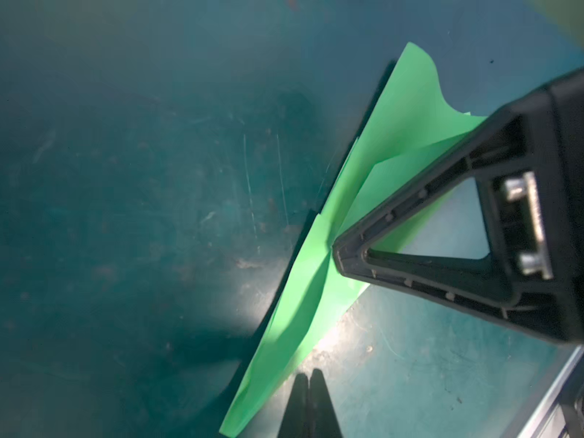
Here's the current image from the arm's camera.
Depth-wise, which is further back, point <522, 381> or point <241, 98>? Point <522, 381>
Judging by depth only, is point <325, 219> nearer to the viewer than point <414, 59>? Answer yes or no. Yes
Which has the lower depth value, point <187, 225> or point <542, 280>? Point <542, 280>
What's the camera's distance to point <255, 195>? About 10.7 cm
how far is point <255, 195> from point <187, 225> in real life About 2.9 cm
